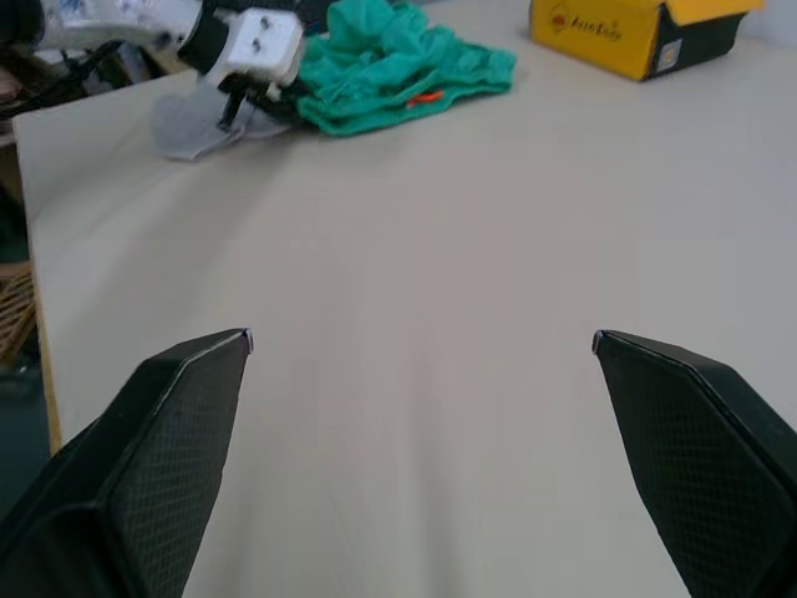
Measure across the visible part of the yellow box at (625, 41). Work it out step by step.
Physical size ~ 21.8 cm
Edges: (532, 41), (734, 41)
Apparent size = 734 - 532 = 202 px
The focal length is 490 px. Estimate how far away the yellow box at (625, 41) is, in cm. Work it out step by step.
Distance = focal length * physical size / apparent size = 490 * 21.8 / 202 = 52.9 cm
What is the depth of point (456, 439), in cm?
21.8
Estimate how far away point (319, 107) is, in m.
0.447
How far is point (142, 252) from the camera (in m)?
0.368
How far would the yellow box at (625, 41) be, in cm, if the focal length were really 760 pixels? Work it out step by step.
Distance = focal length * physical size / apparent size = 760 * 21.8 / 202 = 82.0 cm
